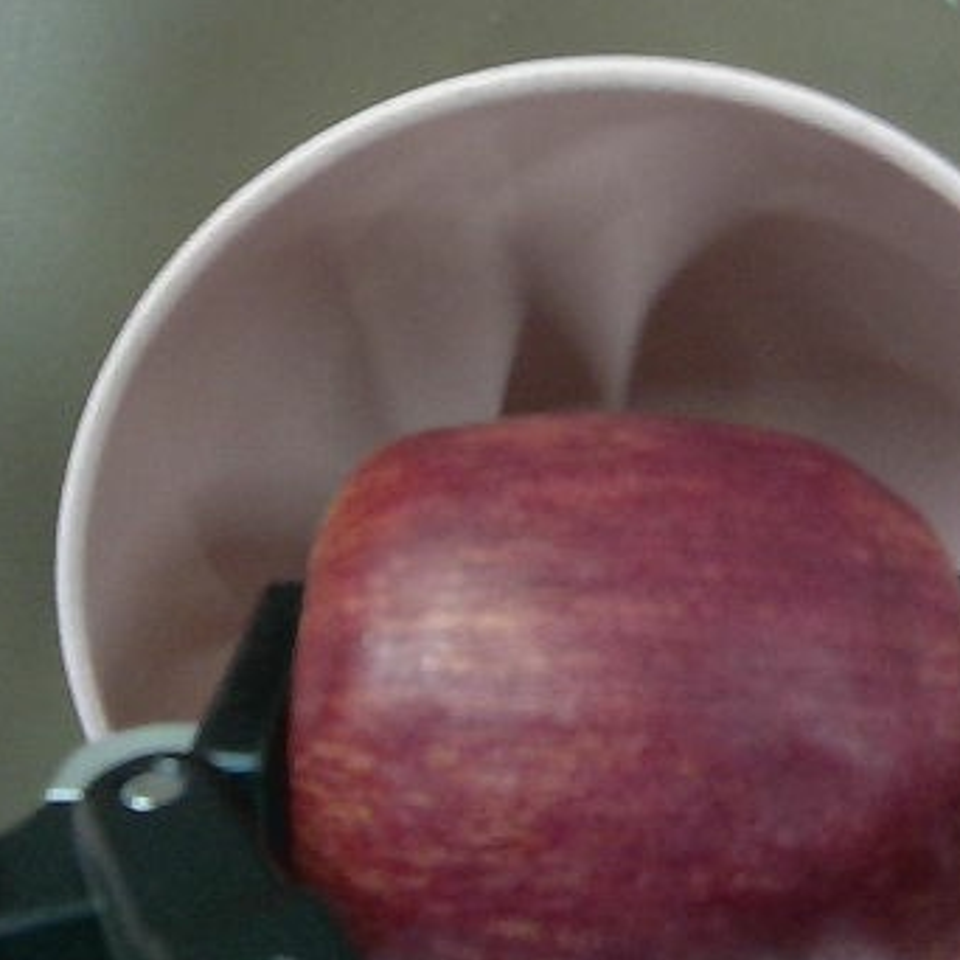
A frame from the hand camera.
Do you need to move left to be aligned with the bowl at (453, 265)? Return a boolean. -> true
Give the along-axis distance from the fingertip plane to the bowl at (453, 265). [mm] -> ~39 mm
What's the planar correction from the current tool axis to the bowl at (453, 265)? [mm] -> left 24 mm, then up 41 mm
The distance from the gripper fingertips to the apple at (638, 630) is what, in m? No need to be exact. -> ~0.04 m
